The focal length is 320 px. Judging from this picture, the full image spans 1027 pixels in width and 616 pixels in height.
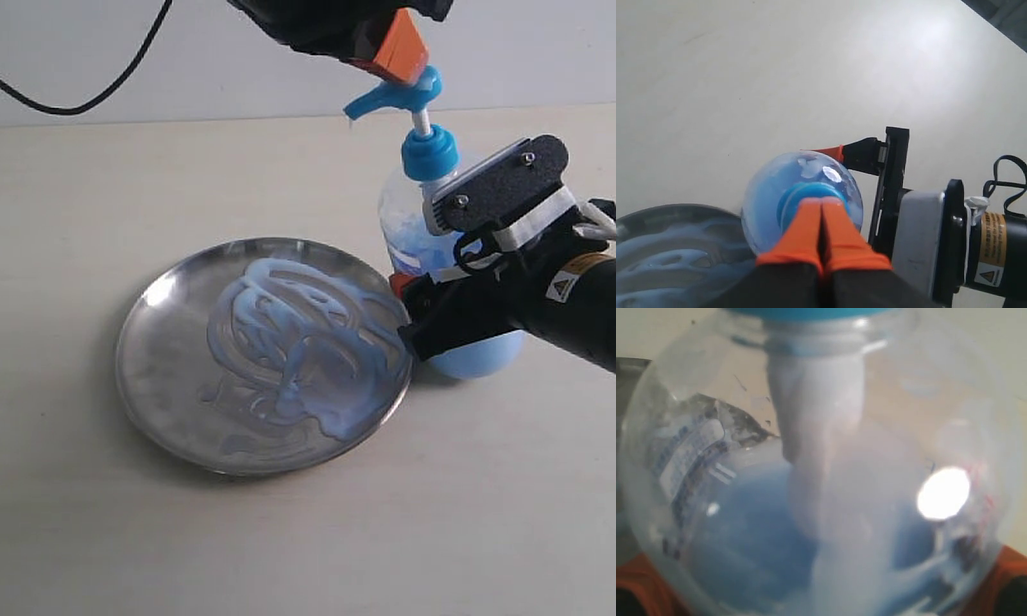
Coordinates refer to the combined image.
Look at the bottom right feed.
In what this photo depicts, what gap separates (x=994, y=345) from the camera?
0.414 m

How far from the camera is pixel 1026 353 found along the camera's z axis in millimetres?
404

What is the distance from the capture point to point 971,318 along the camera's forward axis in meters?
0.406

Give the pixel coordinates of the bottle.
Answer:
[821,500]

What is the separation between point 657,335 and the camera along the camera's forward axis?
362 mm
